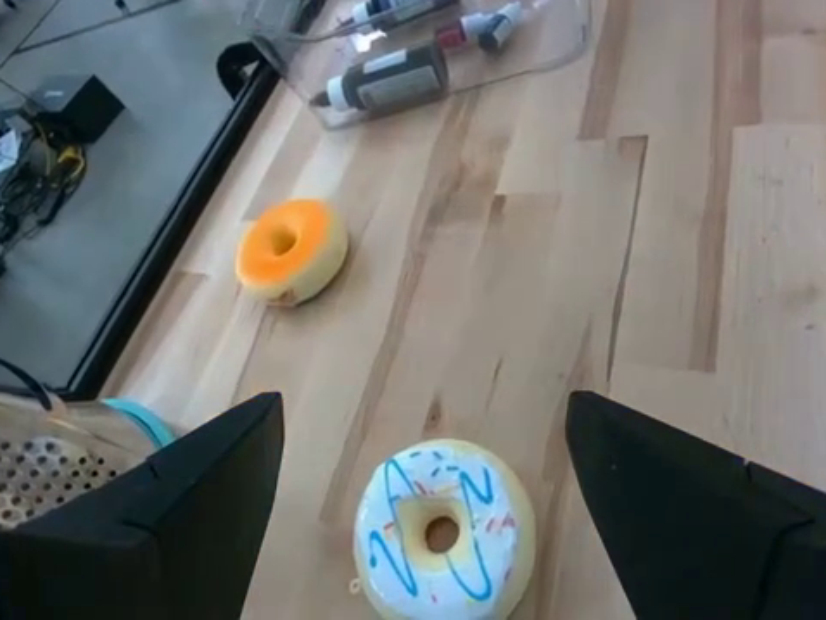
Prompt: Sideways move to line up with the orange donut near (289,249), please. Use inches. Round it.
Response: My estimate is 3 in to the left.

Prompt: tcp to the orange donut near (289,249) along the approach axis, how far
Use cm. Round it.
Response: 29 cm ahead.

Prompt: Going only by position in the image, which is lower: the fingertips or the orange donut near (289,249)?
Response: The fingertips are lower in the image.

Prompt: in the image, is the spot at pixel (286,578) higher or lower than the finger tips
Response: In the image, the spot at pixel (286,578) appears lower than the finger tips.

